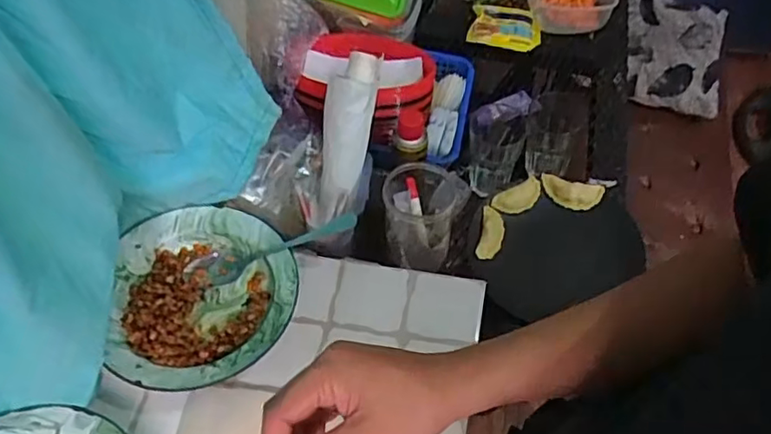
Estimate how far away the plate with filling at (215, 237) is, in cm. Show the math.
Edge pixels: (114, 296), (298, 296)
True span: about 19.8 cm
Span in pixels = 298 - 114 = 184 px
Focal length: about 590 px
Depth = focal length * true span / span in pixels = 590 * 19.8 / 184 = 63.5 cm
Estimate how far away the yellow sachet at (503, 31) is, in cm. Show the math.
Edge pixels: (469, 26), (541, 38)
True span: about 13.4 cm
Span in pixels = sqrt((541 - 469)^2 + (38 - 26)^2) = 73 px
Depth = focal length * true span / span in pixels = 590 * 13.4 / 73 = 108.3 cm
